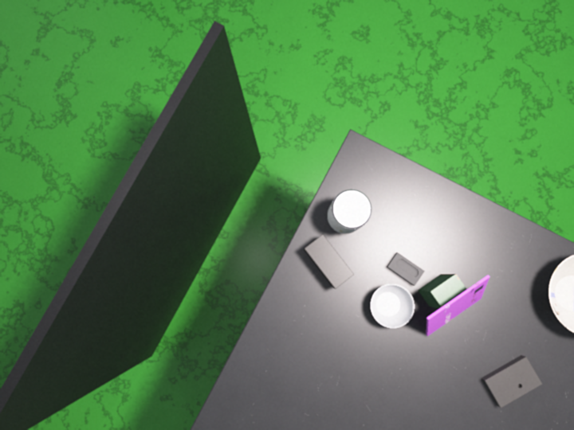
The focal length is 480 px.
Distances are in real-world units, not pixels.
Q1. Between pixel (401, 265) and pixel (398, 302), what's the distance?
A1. 7.3 centimetres

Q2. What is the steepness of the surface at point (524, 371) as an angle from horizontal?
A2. 0 deg

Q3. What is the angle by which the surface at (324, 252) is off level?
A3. 0 deg

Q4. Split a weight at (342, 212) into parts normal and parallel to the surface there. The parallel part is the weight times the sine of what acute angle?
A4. 0 deg

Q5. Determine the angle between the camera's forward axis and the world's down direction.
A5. 7 deg

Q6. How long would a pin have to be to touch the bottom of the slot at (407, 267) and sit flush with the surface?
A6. 0.5 centimetres

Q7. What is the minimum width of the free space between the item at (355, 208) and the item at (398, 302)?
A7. 11.8 centimetres

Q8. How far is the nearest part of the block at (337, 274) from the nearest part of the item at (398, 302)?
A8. 5.3 centimetres

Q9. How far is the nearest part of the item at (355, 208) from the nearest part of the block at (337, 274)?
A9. 2.8 centimetres

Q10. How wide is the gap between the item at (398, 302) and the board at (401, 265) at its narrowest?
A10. 2.5 centimetres

